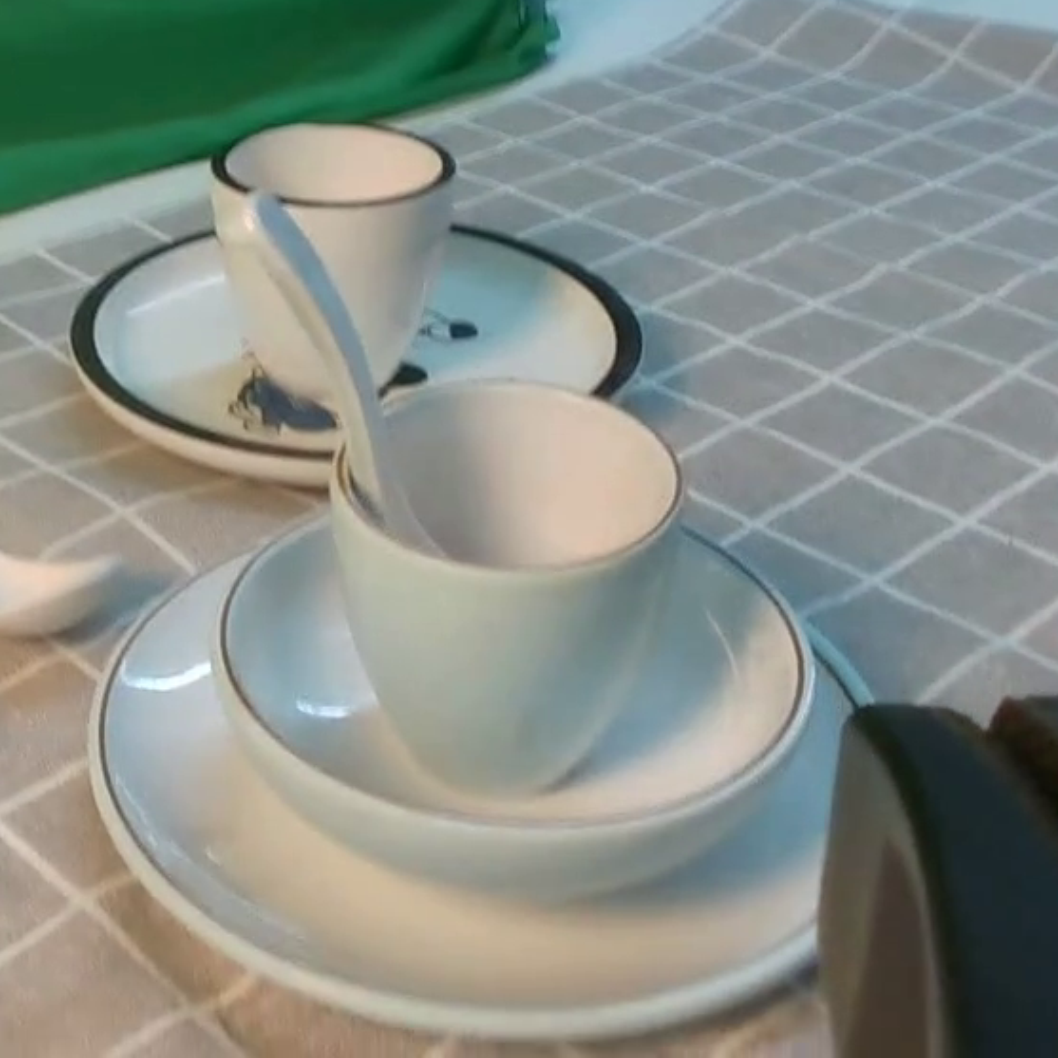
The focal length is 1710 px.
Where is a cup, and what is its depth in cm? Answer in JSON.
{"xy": [498, 623], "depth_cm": 34.0}
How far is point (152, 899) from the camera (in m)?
0.37
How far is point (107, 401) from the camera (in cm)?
53.5
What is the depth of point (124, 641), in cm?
42.5
